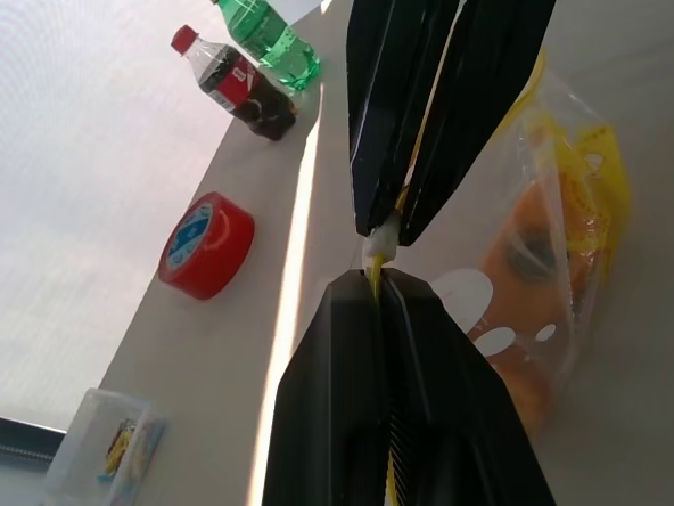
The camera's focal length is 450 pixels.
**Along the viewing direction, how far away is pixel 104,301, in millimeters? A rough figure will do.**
About 830mm.

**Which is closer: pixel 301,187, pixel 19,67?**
Pixel 301,187.

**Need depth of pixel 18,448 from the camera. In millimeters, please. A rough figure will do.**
About 759mm.

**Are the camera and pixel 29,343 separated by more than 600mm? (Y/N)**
Y.

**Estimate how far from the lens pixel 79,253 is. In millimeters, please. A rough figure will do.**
About 795mm.

